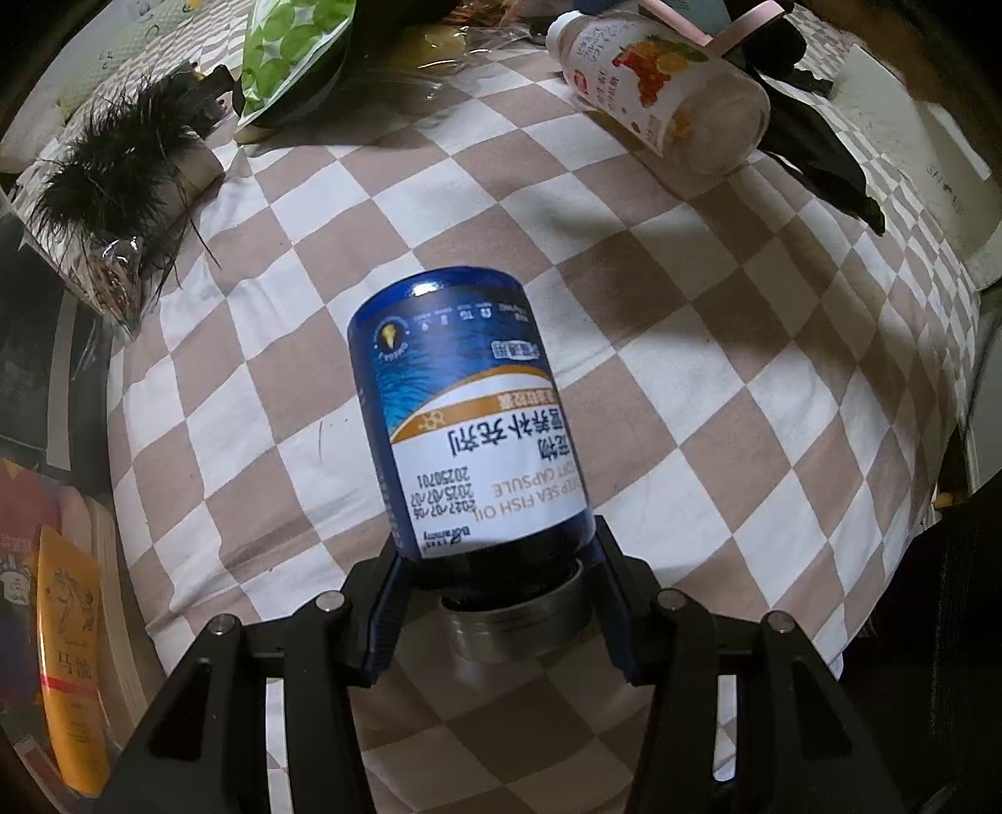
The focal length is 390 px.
Query: How wide is the blue fish-oil bottle, so I know how far to open the claw, in cm? Number only.
Result: 5.0
Query: Which of the blue fish-oil bottle and the brown-and-white checkered cloth located at x=763, y=365 is at the front, depth-wise?
Result: blue fish-oil bottle
